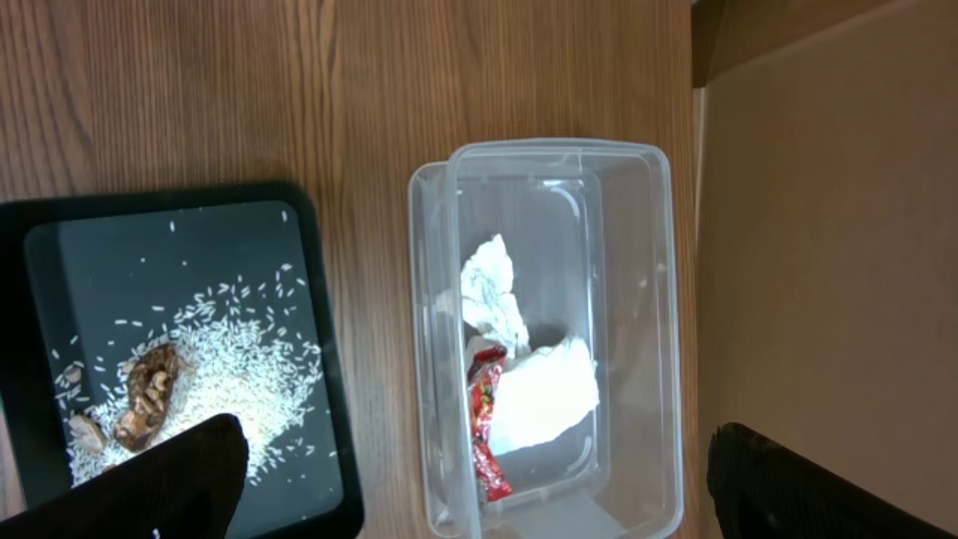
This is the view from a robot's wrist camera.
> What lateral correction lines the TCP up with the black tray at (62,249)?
left 27.2 centimetres
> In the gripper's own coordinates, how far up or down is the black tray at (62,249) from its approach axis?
down 5.2 centimetres
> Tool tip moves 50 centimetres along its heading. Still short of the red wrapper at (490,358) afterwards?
no
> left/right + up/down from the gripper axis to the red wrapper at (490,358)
right 0.7 centimetres and down 15.7 centimetres
